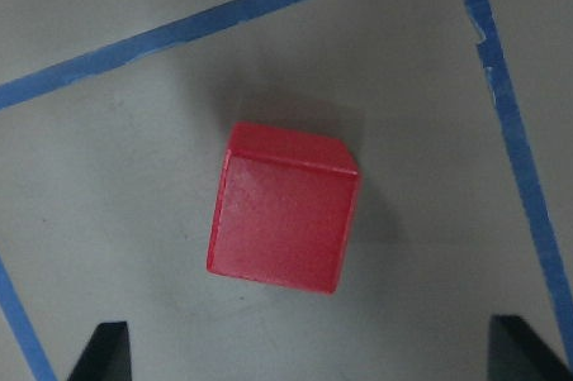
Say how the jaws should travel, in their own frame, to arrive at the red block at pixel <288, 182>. left: 0.3 cm, up: 3.0 cm, forward: 5.1 cm
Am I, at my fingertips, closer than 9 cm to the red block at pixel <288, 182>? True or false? true
